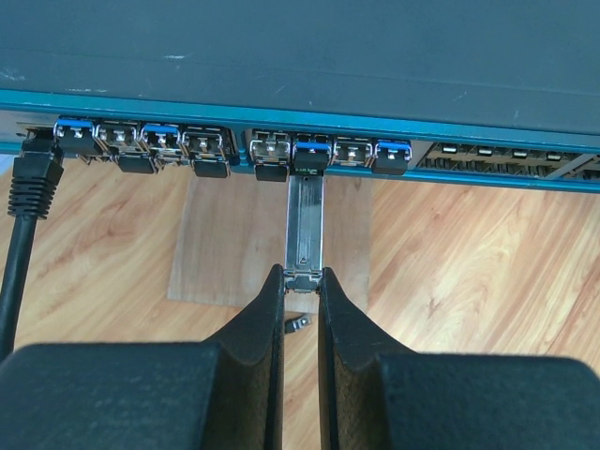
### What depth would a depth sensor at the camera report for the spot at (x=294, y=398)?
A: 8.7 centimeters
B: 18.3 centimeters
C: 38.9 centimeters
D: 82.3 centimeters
C

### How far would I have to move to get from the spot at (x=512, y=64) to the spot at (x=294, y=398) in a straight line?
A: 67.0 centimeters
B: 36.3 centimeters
B

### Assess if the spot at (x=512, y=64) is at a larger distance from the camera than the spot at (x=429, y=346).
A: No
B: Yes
A

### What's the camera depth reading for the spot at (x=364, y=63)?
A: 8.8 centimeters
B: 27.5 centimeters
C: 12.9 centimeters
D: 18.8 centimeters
C

